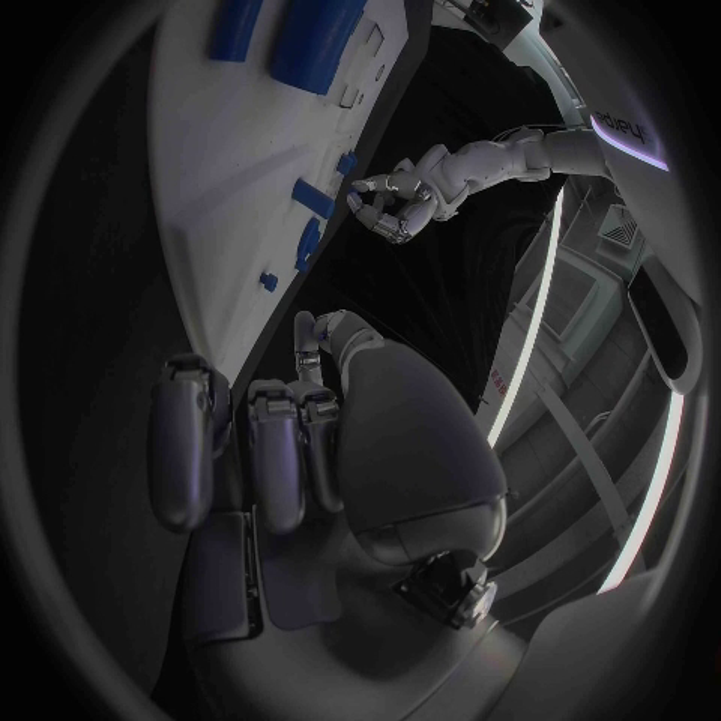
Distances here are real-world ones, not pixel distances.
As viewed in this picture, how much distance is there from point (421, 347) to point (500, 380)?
78.90 inches

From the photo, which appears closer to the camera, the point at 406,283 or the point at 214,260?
the point at 214,260

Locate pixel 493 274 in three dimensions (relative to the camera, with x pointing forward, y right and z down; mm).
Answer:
(1064, 875, -437)

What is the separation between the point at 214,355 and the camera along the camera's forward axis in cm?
12.3

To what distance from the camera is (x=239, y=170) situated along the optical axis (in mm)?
85

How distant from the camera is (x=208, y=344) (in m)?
0.111

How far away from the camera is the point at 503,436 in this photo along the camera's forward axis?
7.405 ft

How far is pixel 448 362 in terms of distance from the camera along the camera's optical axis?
1.123m

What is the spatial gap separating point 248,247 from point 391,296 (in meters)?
0.813

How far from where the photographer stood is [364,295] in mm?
836

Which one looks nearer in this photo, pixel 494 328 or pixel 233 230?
pixel 233 230

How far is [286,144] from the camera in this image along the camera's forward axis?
0.376 feet

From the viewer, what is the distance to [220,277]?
97 millimetres

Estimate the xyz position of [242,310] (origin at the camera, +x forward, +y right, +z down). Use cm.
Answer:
(15.1, -9.3, -3.3)

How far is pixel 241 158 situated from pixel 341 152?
22.3 centimetres

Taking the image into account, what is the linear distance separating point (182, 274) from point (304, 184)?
0.120 m

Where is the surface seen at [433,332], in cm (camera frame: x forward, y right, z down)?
(101.7, 41.2, -11.7)

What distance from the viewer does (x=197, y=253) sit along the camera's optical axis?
0.226 feet

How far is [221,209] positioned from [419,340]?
3.293 ft

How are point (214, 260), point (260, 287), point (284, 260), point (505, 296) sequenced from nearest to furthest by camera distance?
point (214, 260) → point (260, 287) → point (284, 260) → point (505, 296)

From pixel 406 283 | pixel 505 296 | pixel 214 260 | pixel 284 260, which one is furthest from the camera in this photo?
pixel 505 296

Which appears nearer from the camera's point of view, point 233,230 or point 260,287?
point 233,230

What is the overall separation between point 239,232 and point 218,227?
0.022 m
